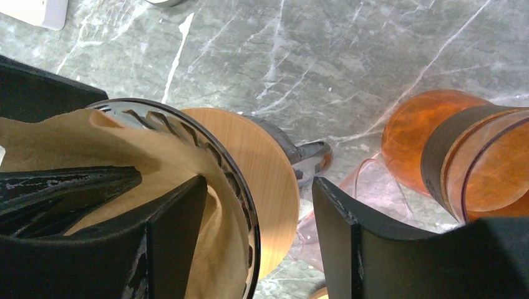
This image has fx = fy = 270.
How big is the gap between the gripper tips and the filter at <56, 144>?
9.1cm

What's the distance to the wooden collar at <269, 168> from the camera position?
15.7cm

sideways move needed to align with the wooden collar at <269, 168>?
0.6cm to the right

